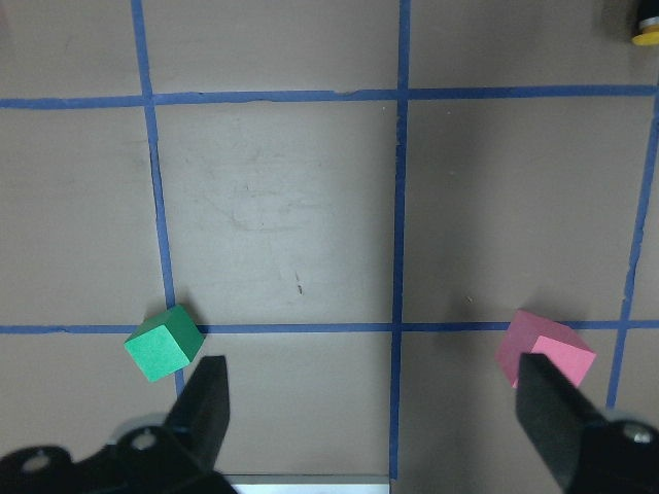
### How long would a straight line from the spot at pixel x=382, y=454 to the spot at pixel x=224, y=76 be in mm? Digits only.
440

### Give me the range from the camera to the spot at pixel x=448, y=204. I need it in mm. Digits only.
475

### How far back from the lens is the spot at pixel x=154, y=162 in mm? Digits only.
467

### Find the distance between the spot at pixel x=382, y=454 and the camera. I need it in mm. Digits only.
555

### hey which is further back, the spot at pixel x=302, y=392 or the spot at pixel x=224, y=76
spot at pixel x=302, y=392

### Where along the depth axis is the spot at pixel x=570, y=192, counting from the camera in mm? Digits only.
471

